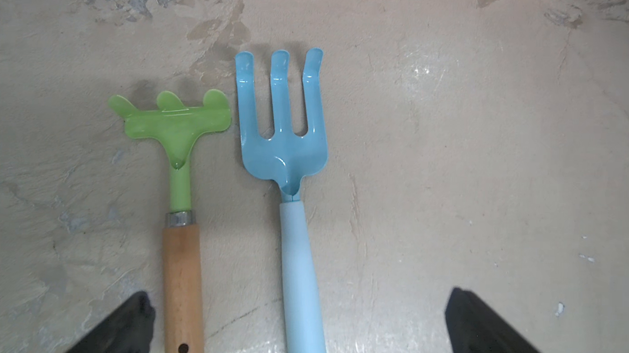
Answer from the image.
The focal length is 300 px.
Tool tip moves 100mm along its heading. Still short of the wooden handle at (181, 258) afterwards? No.
Looking at the image, is the wooden handle situated on the gripper's left or right? left
